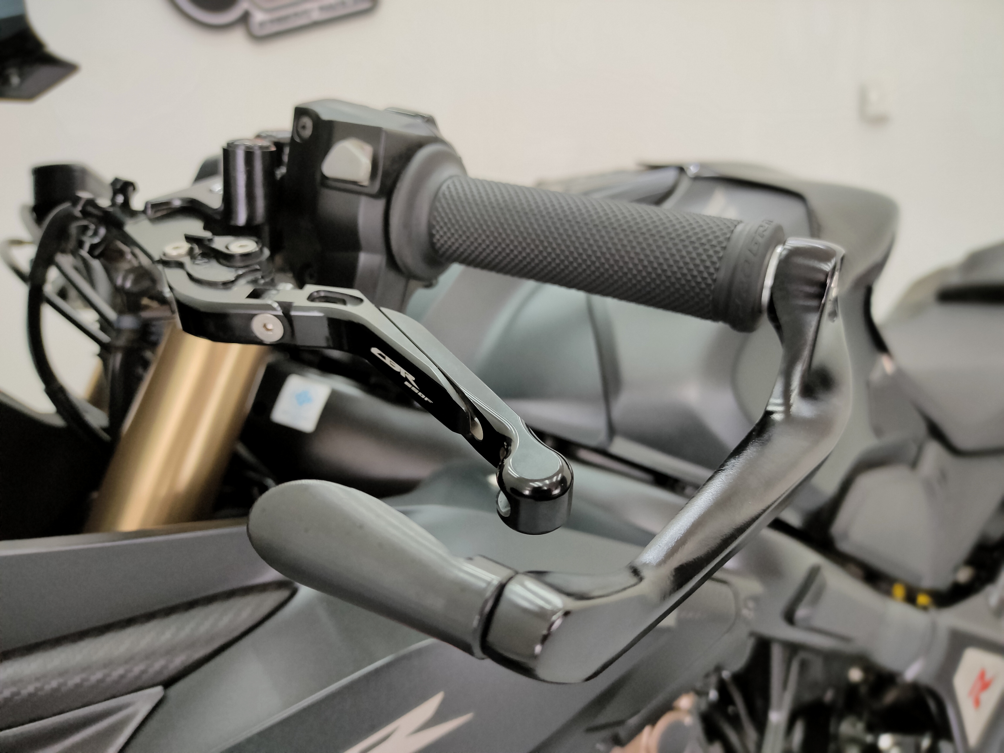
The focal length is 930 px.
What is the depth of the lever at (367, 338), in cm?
27.1
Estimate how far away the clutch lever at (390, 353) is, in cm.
27.1
